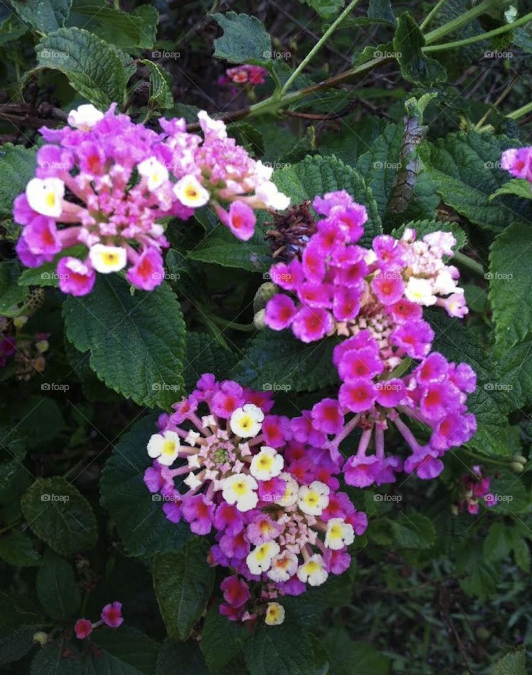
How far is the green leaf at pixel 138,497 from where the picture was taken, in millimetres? 248 mm.
